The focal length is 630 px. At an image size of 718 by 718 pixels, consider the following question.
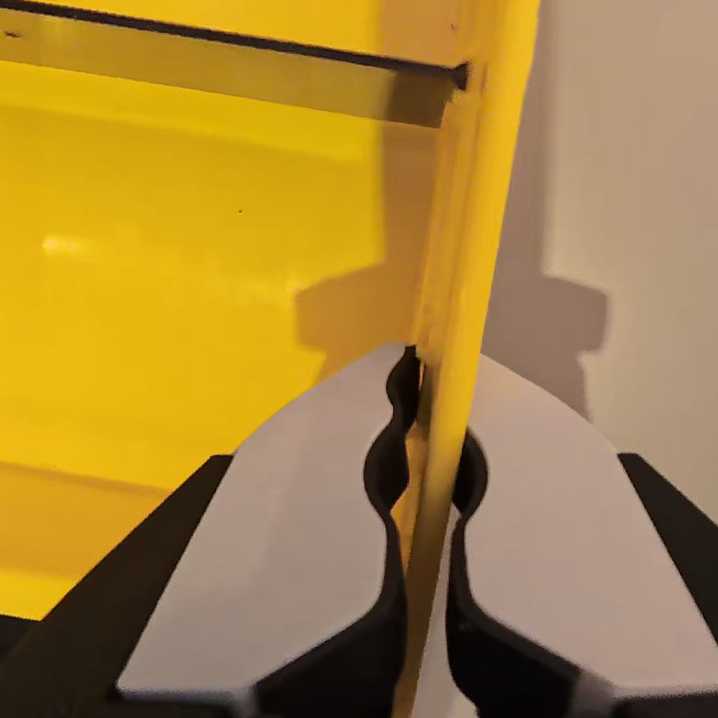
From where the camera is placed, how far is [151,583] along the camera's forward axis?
7.8cm

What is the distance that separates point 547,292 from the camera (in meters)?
0.186

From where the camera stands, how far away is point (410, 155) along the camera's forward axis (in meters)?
0.180

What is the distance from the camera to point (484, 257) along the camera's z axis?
0.093m

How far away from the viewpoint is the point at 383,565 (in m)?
0.077
